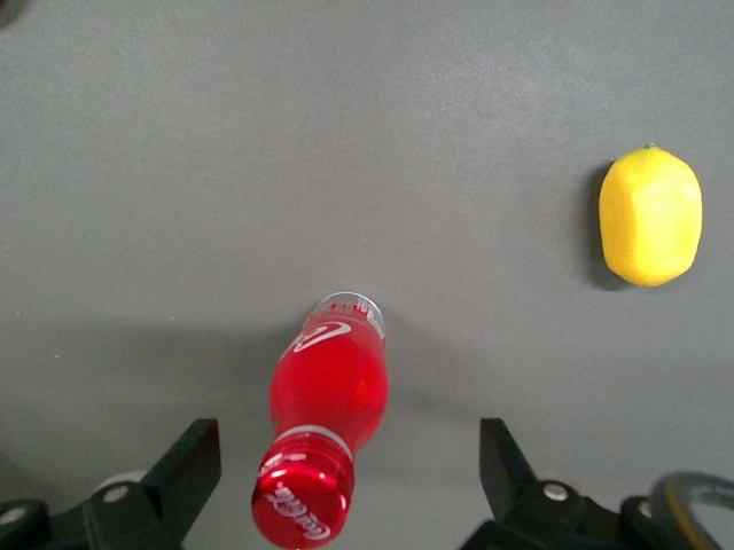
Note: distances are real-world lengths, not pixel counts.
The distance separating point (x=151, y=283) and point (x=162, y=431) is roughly 10.6 cm.
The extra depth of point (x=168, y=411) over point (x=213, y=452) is 16.8 cm.
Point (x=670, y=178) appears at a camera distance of 24.5 cm.
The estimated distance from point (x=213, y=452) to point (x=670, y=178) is 26.6 cm.
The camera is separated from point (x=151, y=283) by 29.5 cm.
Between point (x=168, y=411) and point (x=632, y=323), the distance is 32.7 cm.
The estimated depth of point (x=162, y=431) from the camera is 30.9 cm.
